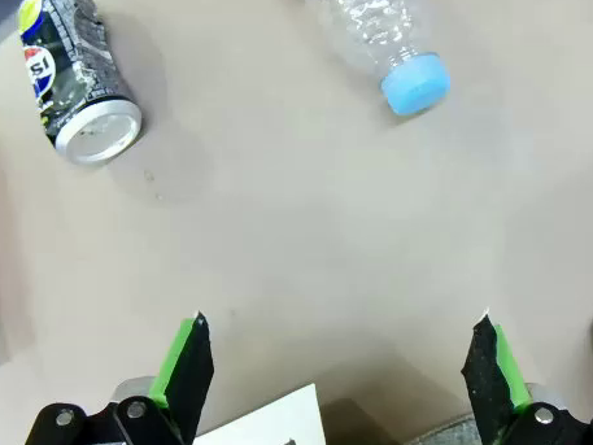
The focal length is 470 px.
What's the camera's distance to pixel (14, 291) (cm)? 27.7 centimeters
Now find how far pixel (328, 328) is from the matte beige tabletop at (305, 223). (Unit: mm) 56 millimeters
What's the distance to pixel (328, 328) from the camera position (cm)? 23.8 centimeters
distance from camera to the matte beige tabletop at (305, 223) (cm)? 24.5 centimeters
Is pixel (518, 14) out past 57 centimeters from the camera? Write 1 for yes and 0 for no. 0
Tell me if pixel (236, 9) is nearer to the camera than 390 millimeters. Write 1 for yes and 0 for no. 1
